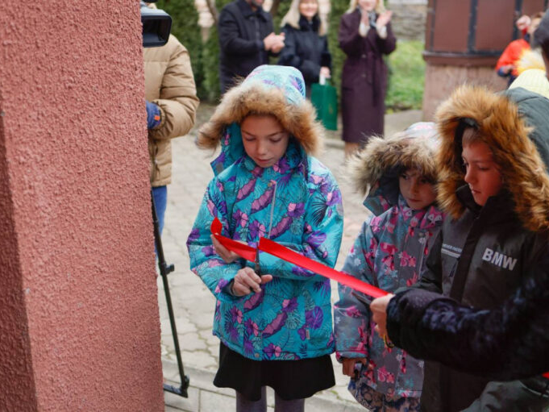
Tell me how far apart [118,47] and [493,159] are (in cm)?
120

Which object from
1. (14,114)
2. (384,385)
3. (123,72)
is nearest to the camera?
(14,114)

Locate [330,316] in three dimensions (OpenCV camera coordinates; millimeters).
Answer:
(219, 434, 2602)

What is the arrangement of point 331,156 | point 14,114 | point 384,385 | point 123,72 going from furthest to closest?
point 331,156, point 384,385, point 123,72, point 14,114

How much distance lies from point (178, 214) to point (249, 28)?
223cm

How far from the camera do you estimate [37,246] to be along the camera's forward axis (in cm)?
185

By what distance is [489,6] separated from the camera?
8755mm

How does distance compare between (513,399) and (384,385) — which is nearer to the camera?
(513,399)

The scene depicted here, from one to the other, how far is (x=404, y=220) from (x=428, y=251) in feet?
0.50

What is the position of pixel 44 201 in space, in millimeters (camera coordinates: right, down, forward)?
(-641, -14, 1856)

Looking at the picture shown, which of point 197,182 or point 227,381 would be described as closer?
point 227,381

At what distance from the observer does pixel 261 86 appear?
8.24ft

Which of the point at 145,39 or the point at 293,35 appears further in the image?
the point at 293,35

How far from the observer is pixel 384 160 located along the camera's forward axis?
2572 millimetres

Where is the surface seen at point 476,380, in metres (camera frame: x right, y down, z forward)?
(0.62, 0.54, 2.04)

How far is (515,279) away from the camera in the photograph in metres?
1.93

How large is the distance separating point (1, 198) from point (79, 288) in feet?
1.36

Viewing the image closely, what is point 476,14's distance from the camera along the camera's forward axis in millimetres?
8843

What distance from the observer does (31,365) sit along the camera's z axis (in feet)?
6.22

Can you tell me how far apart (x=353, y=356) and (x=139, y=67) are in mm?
1327

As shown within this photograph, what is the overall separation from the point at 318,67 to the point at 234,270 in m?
5.42

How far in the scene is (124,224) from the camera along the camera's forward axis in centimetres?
222

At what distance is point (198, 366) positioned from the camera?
3793 mm
